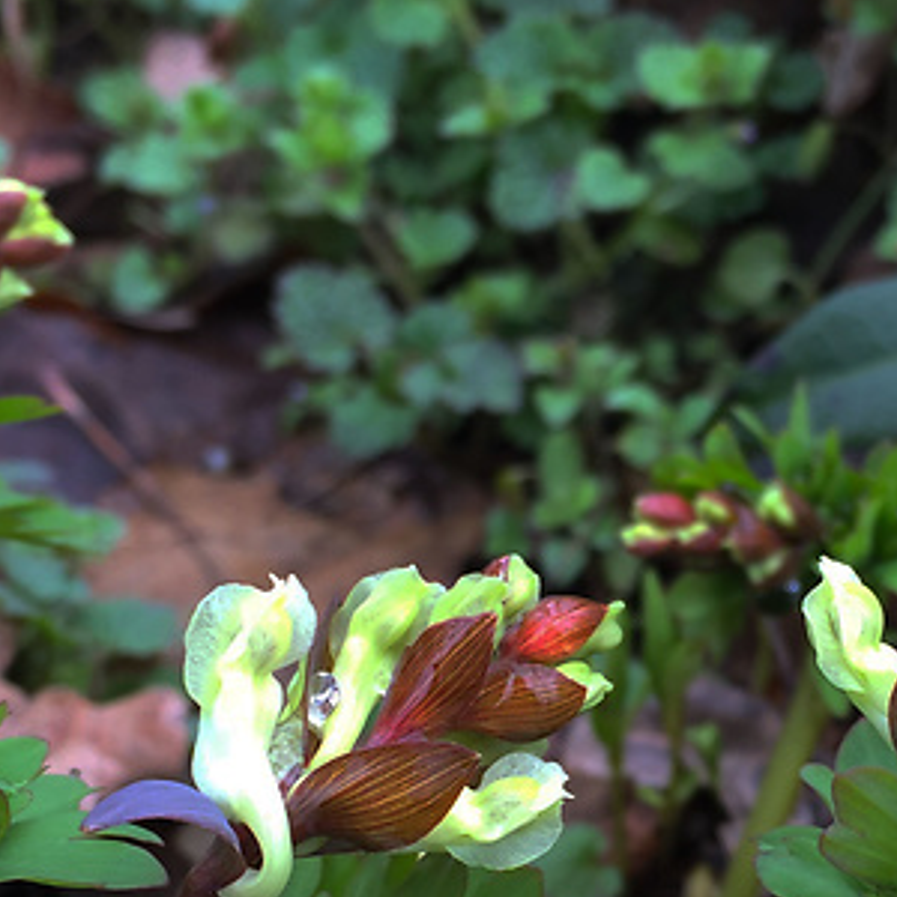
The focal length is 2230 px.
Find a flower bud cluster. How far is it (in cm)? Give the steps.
Location: (384, 716)
Endpoints: (97, 805), (599, 674)
Apparent size = sqrt((599 - 97)^2 + (805 - 674)^2) = 519 px
Physical size: about 4.3 cm
Distance from the camera = focal length * physical size / apparent size = 2230 * 4.3 / 519 = 18.5 cm
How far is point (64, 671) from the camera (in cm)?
32.5
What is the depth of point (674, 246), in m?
0.362
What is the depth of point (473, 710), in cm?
18.5
